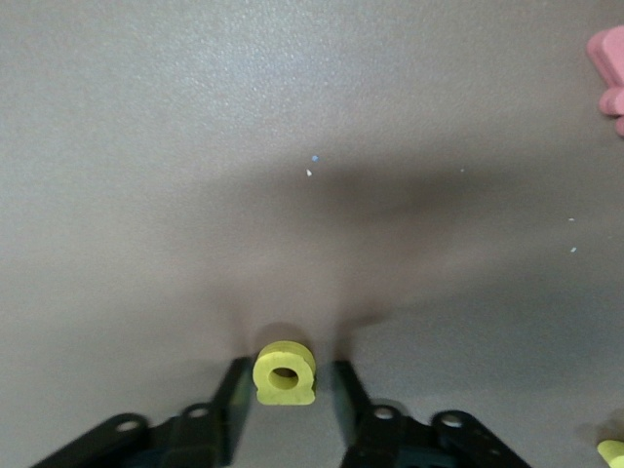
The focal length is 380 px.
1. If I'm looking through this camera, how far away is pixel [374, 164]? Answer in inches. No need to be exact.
Estimated at 5 inches.
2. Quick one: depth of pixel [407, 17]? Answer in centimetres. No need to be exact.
The camera is 12 centimetres from pixel [407, 17].
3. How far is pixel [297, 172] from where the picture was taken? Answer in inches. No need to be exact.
Roughly 5 inches from the viewpoint.
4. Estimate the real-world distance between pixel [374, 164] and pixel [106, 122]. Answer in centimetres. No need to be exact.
10 centimetres
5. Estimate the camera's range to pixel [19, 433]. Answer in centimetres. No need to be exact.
Depth: 18 centimetres.
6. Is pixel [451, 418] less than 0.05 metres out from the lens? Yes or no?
no
